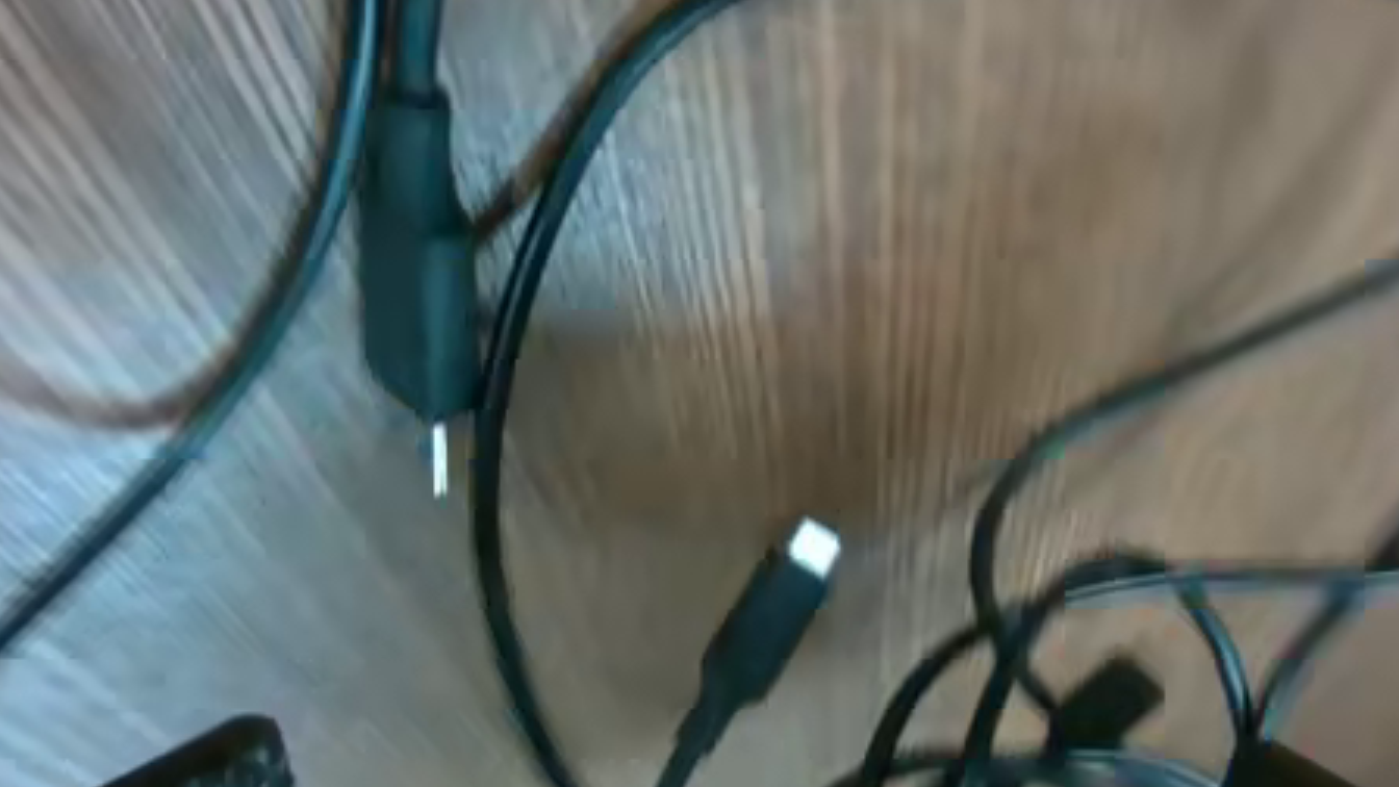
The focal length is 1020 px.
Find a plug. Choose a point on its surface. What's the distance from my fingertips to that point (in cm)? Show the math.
Where the fingertips would meet: at (756, 782), depth ≈ 9.5 cm
Plug: at (413, 267), depth ≈ 11.5 cm
Ahead = object depth − fingertip depth = 11.5 − 9.5 = 2.0 cm
Right of the fingertips ≈ -3.9 cm
Down from the fingertips ≈ -5.2 cm
Straight-line distance = √(ahead² + right² + down²) = √(2.0² + (-3.9)² + (-5.2)²) = 6.8 cm
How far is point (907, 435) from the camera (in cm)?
18.1
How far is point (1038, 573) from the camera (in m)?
0.236
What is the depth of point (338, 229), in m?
0.116
